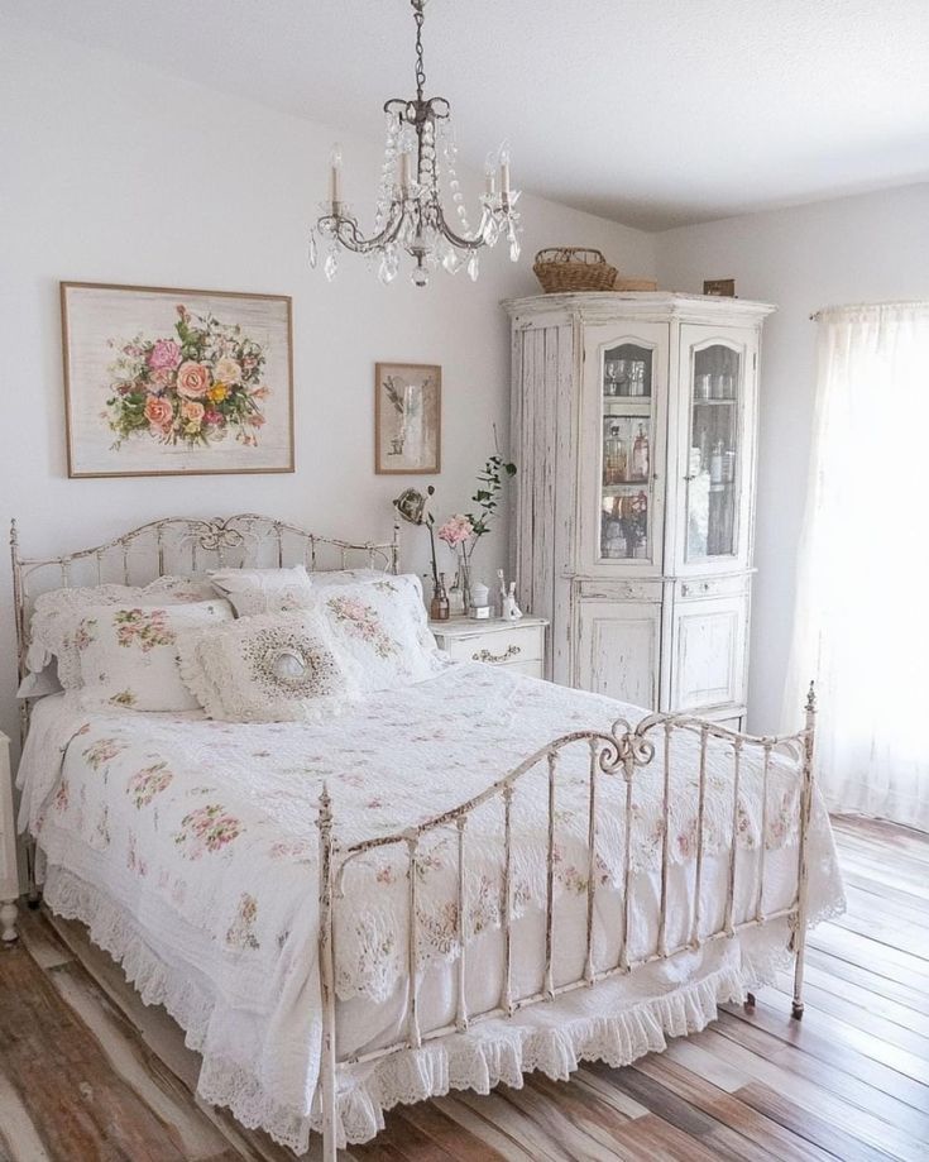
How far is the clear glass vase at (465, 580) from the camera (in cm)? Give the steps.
Edge pixels: (463, 545), (468, 616)
Physical size: about 31.8 cm
Size in pixels = sqrt((468 - 463)^2 + (616 - 545)^2) = 71 px
Focal length: about 1130 px
Depth = focal length * physical size / size in pixels = 1130 * 31.8 / 71 = 506.1 cm
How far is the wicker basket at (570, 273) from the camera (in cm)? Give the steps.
Edge pixels: (533, 272), (617, 269)
Physical size: about 35.8 cm
Size in pixels = sqrt((617 - 533)^2 + (272 - 269)^2) = 84 px
Depth = focal length * physical size / size in pixels = 1130 * 35.8 / 84 = 481.6 cm
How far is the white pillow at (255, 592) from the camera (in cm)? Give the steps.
Edge pixels: (219, 593), (311, 578)
Physical size: about 32.2 cm
Size in pixels = sqrt((311 - 219)^2 + (593 - 578)^2) = 93 px
Depth = focal length * physical size / size in pixels = 1130 * 32.2 / 93 = 391.2 cm
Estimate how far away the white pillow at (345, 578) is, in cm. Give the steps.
Edge pixels: (312, 582), (390, 574)
Physical size: about 30.8 cm
Size in pixels = sqrt((390 - 312)^2 + (582 - 574)^2) = 78 px
Depth = focal length * physical size / size in pixels = 1130 * 30.8 / 78 = 446.2 cm
